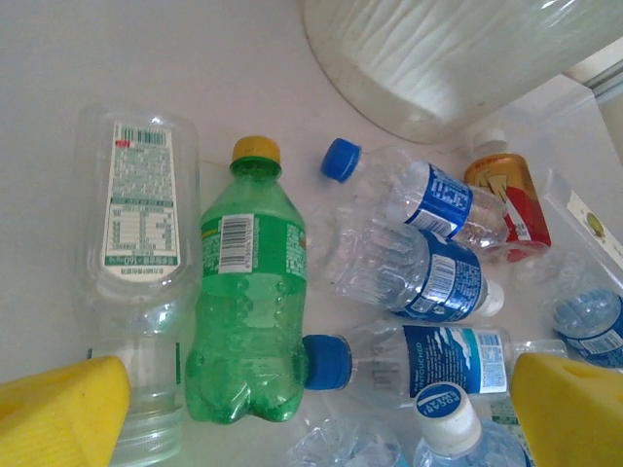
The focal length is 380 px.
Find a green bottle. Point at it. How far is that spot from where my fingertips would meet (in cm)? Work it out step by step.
Where the fingertips would meet: pixel (318, 375), depth ≈ 9.4 cm
Green bottle: pixel (248, 311), depth ≈ 18.4 cm
Forward = object depth - fingertip depth = 18.4 - 9.4 = 9.0 cm
Right of the fingertips ≈ -3.2 cm
Down from the fingertips ≈ 0.3 cm
Total distance = sqrt(forward^2 + right^2 + down^2) = sqrt(9.0^2 + (-3.2)^2 + 0.3^2) = 9.6 cm
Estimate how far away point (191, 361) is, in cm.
17.8
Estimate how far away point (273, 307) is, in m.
0.190
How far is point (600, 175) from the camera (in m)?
0.573
